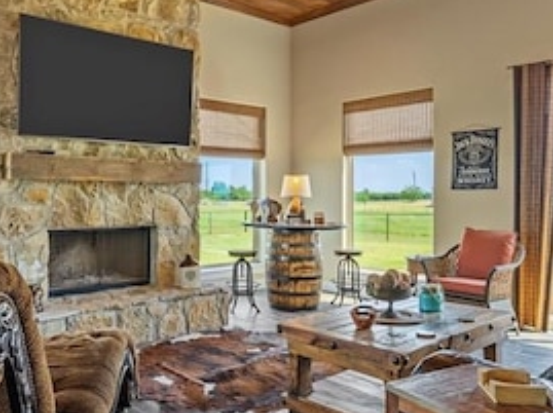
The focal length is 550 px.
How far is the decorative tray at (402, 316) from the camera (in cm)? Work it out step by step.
Edges: (376, 318), (422, 317)
True span ≈ 23.9 cm
Span in pixels = √((422 − 376)² + (318 − 317)²) = 46 px
Distance = focal length × true span ÷ span in pixels = 550 × 23.9 ÷ 46 = 285.8 cm
